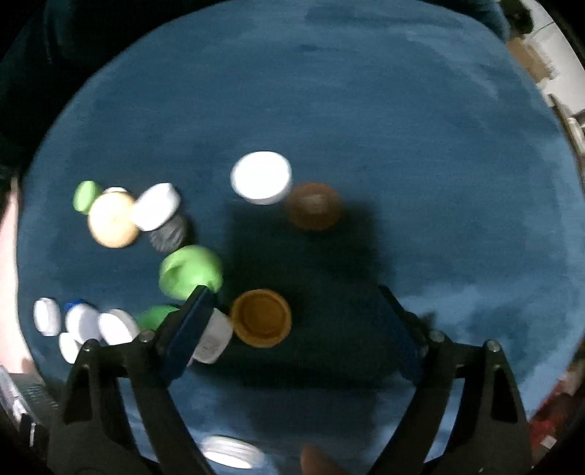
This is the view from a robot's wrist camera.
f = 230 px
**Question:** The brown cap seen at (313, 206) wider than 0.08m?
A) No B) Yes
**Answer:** A) No

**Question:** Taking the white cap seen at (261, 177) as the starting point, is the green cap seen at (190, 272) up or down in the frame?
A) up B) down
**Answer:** B) down

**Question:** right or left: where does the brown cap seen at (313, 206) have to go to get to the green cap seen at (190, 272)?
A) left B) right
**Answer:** A) left

